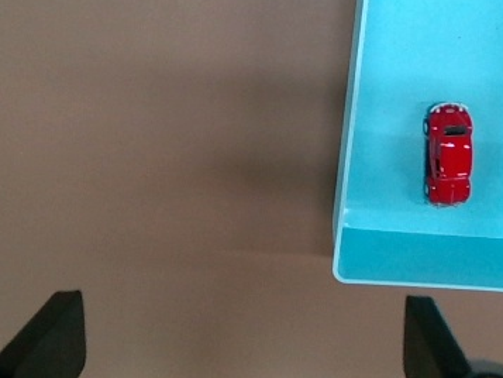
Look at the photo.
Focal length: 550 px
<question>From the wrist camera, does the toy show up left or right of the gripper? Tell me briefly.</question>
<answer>In the photo, the toy is found to the right of the gripper.</answer>
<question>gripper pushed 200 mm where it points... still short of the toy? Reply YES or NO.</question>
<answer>YES</answer>
